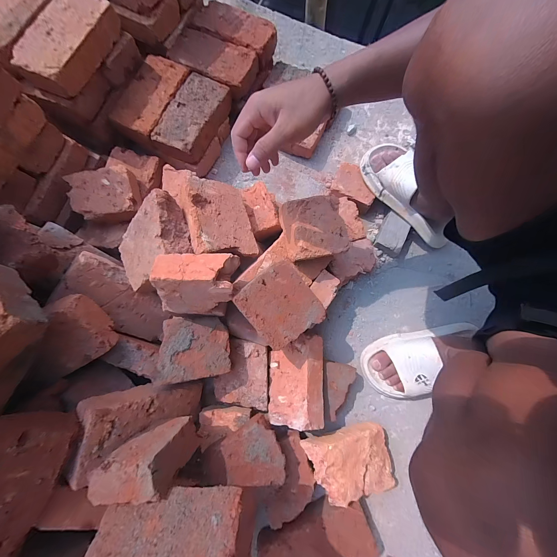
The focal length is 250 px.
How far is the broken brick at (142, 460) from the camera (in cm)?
35.3
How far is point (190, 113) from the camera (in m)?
0.543
